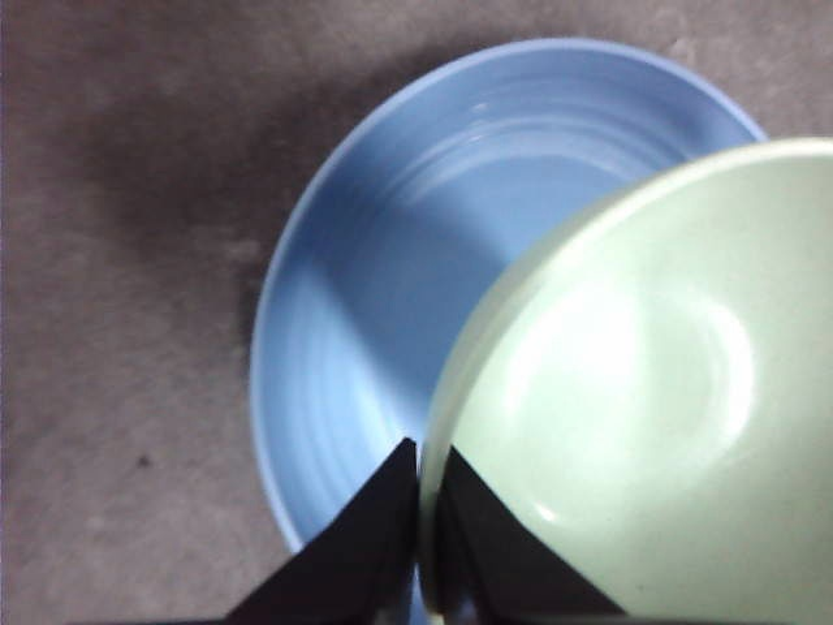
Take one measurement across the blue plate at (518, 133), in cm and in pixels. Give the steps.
True size ≈ 15.6 cm
Edges: (252, 404), (648, 53)
Size in the image = √((648 − 252)² + (404 − 53)²) = 529 px
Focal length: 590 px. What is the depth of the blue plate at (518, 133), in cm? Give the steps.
Depth = focal length × true size ÷ size in the image = 590 × 15.6 ÷ 529 = 17.4 cm
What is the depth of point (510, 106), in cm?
18.6
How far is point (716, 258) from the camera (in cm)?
13.1
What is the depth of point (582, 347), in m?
0.14
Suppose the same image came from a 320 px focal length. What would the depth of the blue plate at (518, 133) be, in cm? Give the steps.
Depth = focal length × true size ÷ size in the image = 320 × 15.6 ÷ 529 = 9.4 cm
